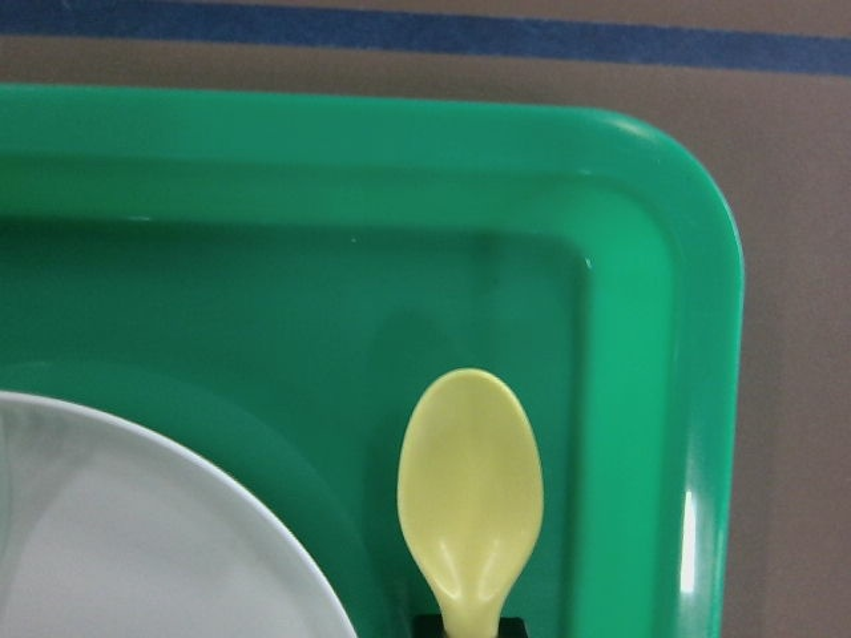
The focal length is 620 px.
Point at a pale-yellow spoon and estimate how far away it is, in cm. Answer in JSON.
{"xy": [471, 491], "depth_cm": 15.0}
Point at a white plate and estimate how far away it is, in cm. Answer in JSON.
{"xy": [130, 538], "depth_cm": 15.6}
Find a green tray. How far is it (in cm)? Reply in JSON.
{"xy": [241, 273], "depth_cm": 16.1}
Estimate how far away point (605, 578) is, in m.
0.166
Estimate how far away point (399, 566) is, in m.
0.169
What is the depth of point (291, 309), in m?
0.162
